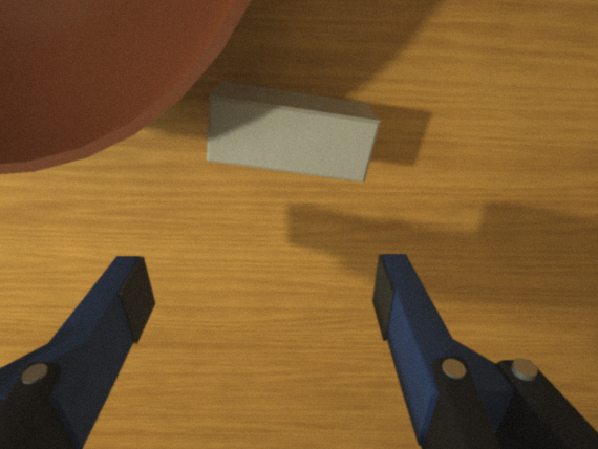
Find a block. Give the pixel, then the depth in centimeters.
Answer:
(290, 131), 13.0 centimeters

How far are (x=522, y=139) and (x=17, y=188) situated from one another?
0.231 meters

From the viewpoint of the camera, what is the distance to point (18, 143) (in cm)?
10.8

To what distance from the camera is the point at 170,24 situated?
11.5cm

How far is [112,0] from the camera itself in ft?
0.411

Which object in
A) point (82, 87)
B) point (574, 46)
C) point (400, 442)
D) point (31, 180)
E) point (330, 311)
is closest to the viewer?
point (82, 87)

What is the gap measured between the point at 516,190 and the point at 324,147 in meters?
0.105

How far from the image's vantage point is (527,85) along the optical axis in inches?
6.00

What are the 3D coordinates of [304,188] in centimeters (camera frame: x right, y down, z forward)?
(0.3, -1.7, 17.4)

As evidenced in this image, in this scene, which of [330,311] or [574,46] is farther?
[330,311]

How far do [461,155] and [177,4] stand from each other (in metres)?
0.129

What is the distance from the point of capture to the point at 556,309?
0.716 feet

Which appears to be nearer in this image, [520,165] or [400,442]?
[520,165]

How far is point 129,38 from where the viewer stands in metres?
0.122

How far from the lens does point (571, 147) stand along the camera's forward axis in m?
0.167

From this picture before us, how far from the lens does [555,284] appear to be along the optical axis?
0.208 m

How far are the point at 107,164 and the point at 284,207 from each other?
83mm

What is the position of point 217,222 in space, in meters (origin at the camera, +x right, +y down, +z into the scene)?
(-0.040, -0.001, 0.182)
